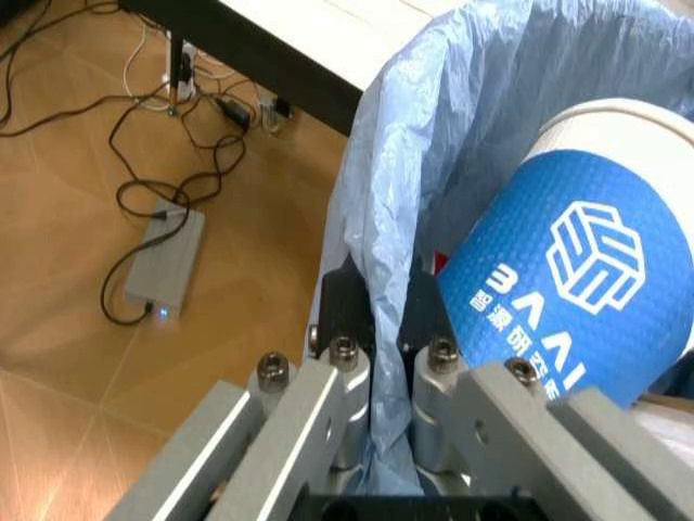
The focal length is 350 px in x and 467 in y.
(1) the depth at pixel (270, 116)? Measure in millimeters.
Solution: 1359 millimetres from the camera.
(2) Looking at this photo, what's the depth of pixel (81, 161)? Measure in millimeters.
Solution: Estimated at 1020 millimetres.
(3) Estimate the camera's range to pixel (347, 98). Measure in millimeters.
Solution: Maybe 271 millimetres.
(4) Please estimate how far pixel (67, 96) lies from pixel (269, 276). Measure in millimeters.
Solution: Roughly 767 millimetres.
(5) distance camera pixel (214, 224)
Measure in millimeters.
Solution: The camera is 1105 millimetres from pixel (214, 224).
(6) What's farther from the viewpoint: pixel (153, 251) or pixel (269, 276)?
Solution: The more distant is pixel (269, 276).
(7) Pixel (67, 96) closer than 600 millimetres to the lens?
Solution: no
